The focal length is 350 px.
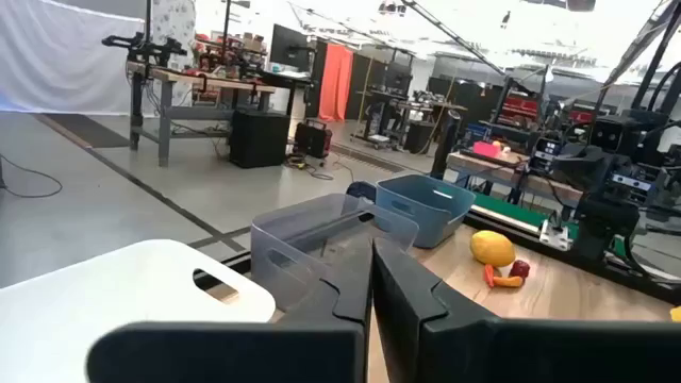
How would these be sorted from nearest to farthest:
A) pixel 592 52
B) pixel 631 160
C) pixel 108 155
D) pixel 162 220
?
1. pixel 631 160
2. pixel 162 220
3. pixel 108 155
4. pixel 592 52

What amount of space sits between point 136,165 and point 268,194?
122.5cm

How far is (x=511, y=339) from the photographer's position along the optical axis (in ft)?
0.12

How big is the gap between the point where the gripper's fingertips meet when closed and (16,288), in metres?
0.25

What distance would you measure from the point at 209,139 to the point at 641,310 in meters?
4.56

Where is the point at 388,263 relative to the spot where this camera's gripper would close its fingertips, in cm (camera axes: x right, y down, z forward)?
(0.1, -0.2, -2.6)

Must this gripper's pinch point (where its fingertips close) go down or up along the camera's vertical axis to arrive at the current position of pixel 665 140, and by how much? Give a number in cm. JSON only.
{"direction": "up", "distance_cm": 10.2}

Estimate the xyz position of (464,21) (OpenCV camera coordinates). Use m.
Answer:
(1.663, -2.360, 4.669)

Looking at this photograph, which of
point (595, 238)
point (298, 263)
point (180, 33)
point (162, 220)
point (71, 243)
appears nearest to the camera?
point (298, 263)

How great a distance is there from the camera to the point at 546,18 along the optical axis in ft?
14.32

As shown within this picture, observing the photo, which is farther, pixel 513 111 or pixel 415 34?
pixel 415 34

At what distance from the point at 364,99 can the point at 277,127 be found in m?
1.68

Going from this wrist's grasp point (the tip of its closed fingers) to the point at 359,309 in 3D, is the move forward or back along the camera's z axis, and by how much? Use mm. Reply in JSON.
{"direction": "back", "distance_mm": 48}

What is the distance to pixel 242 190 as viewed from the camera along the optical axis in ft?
10.06

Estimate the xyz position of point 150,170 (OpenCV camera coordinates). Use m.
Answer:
(-1.712, -0.213, 3.055)

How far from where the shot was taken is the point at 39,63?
376.3 centimetres

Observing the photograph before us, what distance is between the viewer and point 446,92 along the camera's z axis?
5028 mm

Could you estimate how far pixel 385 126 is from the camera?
5179 mm

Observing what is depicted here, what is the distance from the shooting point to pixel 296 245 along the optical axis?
475 mm

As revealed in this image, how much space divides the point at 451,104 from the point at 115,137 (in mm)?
4306

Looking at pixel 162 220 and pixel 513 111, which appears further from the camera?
pixel 513 111

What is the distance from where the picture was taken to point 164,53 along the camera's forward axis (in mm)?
2890

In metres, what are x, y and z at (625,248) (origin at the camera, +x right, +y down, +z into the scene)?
(0.509, 0.097, 0.614)

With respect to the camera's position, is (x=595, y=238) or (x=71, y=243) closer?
(x=595, y=238)

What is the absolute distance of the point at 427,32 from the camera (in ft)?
15.84

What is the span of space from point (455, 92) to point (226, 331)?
5374 mm

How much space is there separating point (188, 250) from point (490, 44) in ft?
17.34
